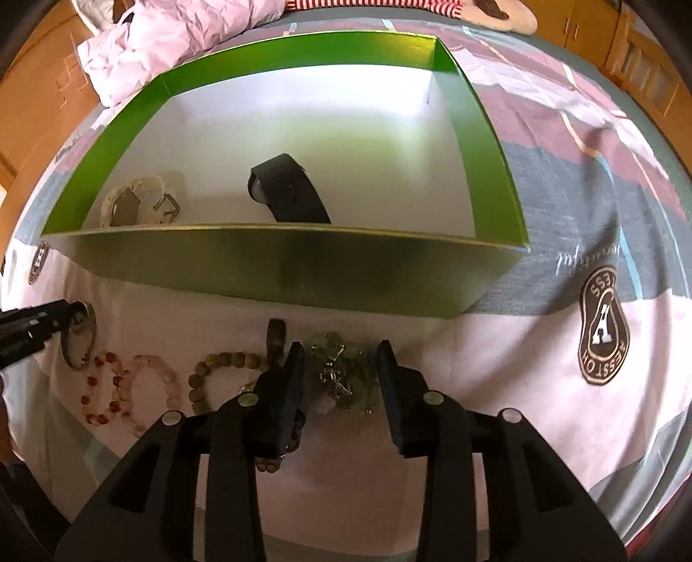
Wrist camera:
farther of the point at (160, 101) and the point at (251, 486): point at (160, 101)
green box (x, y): (281, 259)
